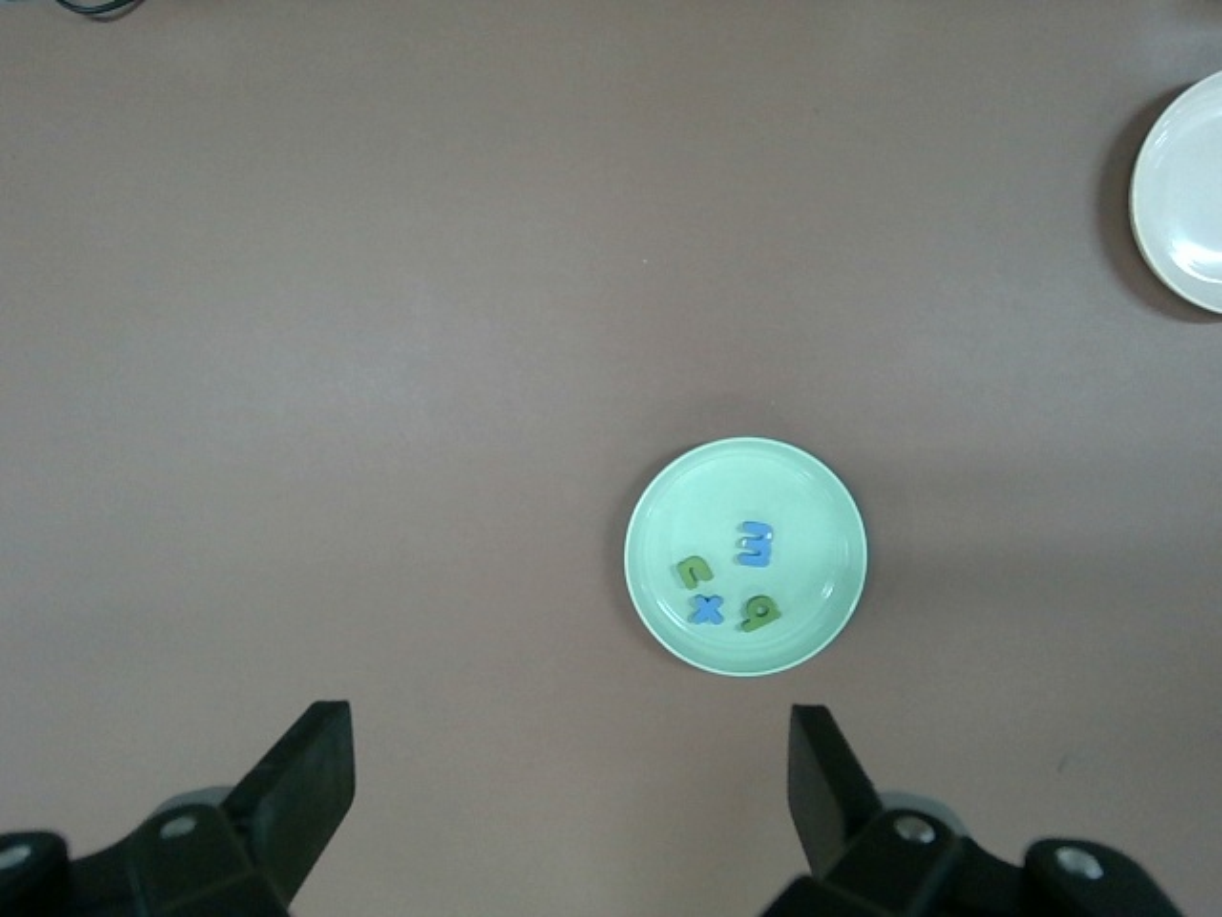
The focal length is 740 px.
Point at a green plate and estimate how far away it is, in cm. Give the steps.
Pixel: (745, 549)
Edges: (625, 556), (865, 556)
Apparent size = 865 - 625 = 240 px
Physical size: about 19.9 cm
Depth = focal length * physical size / apparent size = 740 * 19.9 / 240 = 61.4 cm
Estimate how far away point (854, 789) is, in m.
0.12
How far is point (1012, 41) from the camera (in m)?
0.60
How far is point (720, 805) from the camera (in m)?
0.65
